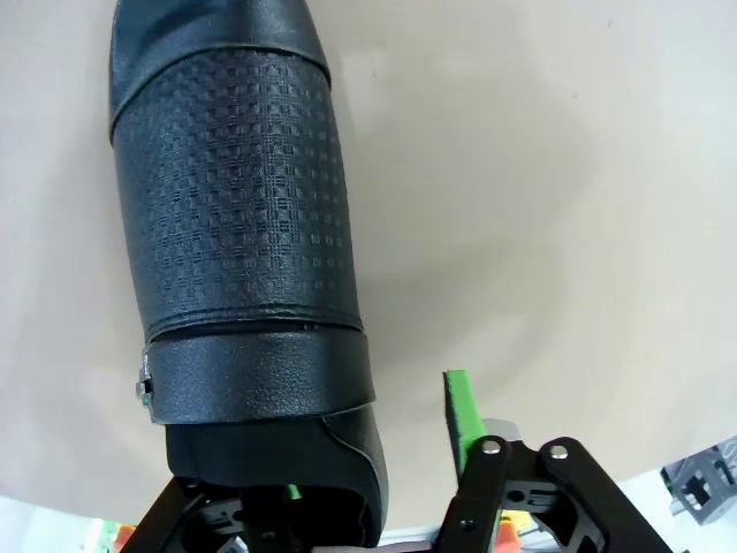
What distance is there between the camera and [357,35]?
5.35 inches

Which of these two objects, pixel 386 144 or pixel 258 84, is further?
pixel 386 144

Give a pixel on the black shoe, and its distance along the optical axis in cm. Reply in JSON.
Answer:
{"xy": [229, 220], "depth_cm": 9.8}

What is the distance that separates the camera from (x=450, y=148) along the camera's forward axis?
0.16m

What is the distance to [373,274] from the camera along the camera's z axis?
183 millimetres

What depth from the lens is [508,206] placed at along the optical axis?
171 mm

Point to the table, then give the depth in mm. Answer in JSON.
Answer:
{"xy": [553, 174], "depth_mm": 165}

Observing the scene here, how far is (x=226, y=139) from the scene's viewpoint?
0.10 m

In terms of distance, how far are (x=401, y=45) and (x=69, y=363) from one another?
242 millimetres

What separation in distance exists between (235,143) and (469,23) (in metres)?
0.10

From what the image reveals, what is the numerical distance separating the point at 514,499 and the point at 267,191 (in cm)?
10.3

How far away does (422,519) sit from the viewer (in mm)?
283

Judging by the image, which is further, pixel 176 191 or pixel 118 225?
pixel 118 225

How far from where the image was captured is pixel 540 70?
14.4 cm

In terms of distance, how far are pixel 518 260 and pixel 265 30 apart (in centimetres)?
14.2

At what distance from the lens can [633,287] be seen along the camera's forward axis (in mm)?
195

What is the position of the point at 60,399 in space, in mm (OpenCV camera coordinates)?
(-203, 77, 214)

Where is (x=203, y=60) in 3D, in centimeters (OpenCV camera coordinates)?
(-4.5, -6.0, 9.6)

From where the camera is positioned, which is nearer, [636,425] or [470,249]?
[470,249]
